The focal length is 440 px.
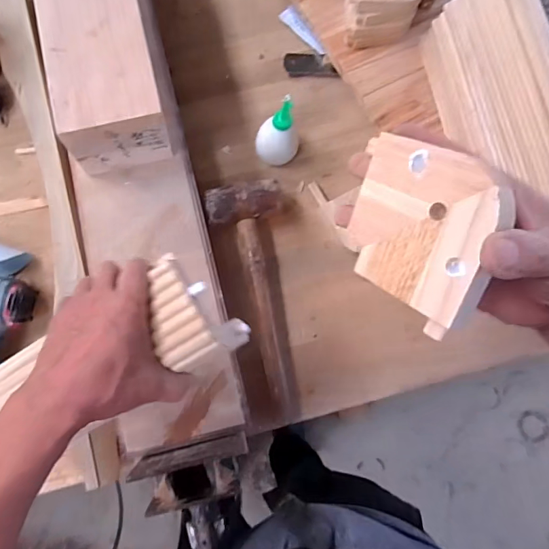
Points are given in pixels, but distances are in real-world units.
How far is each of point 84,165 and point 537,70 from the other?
0.564 meters

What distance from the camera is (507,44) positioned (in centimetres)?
56.7

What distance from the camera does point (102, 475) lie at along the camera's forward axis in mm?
538

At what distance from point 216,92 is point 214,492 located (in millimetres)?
563

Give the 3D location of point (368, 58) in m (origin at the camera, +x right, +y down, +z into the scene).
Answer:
(0.138, -0.328, 0.681)

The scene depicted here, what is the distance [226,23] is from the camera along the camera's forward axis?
0.700m

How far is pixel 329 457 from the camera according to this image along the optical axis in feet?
4.476

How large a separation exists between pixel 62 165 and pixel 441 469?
4.487 ft

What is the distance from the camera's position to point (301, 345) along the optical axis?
643 millimetres

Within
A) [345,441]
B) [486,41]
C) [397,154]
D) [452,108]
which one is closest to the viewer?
[397,154]

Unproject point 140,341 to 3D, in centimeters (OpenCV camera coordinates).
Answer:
(-11.3, 5.5, 35.9)

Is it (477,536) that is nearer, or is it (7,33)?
(7,33)

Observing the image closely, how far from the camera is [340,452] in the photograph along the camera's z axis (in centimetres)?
137.7

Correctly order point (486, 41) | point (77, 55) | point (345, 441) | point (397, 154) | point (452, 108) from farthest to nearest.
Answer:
point (345, 441), point (452, 108), point (486, 41), point (77, 55), point (397, 154)

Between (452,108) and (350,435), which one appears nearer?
(452,108)

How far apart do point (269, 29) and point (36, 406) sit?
65.5 centimetres

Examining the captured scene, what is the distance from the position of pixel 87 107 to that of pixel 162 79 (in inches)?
6.88

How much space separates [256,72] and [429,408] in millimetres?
1161

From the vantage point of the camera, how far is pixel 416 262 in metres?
0.292

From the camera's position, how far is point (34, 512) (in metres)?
1.160

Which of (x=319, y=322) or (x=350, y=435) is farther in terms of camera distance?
(x=350, y=435)

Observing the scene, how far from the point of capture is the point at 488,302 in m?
0.330

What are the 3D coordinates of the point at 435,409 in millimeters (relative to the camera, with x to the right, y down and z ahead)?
(479, 410, 1451)
